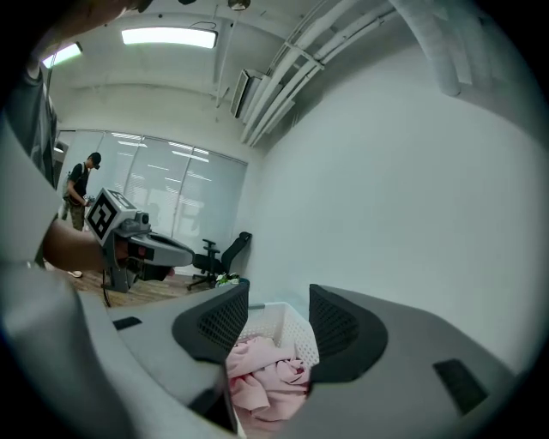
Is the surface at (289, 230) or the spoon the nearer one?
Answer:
not in view
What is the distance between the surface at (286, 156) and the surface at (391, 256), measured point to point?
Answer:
1502 mm
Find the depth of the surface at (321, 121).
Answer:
1032 mm
